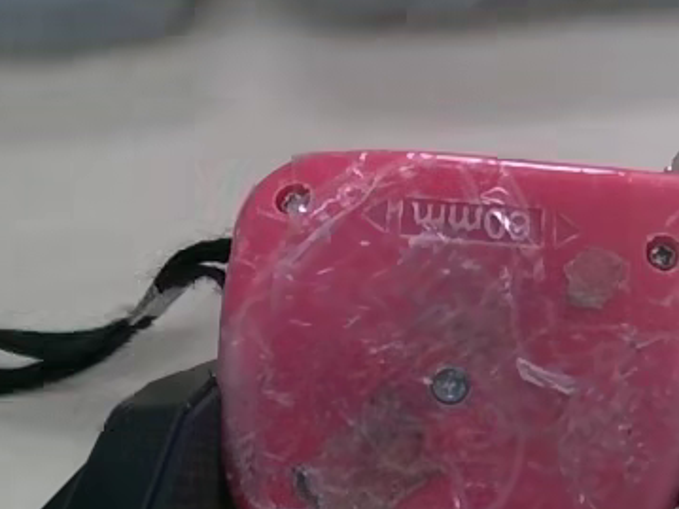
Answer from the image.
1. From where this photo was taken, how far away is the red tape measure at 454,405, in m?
I'd say 0.082 m.
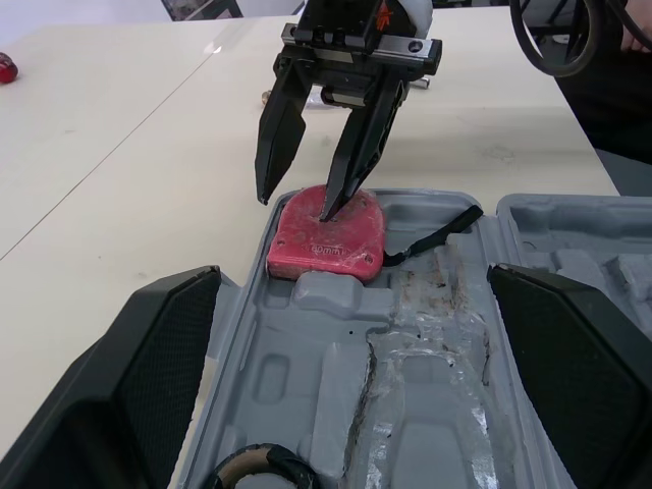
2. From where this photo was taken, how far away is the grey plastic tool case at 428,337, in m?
I'd say 0.183 m.
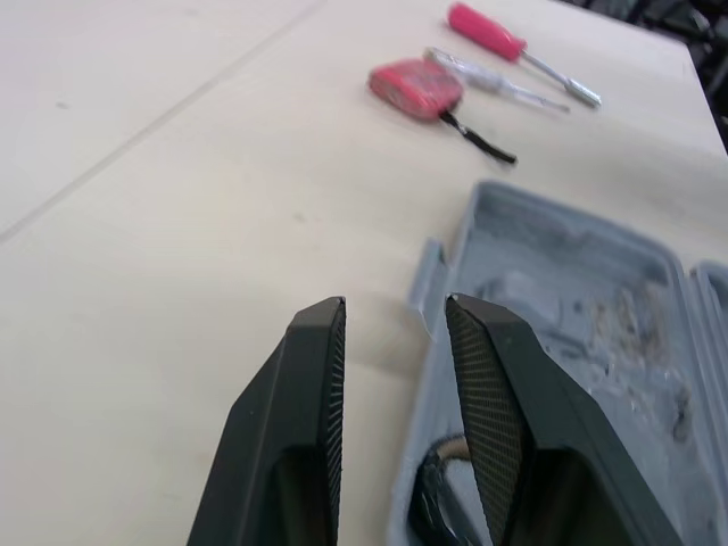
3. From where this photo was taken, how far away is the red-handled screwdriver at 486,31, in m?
I'd say 0.432 m.
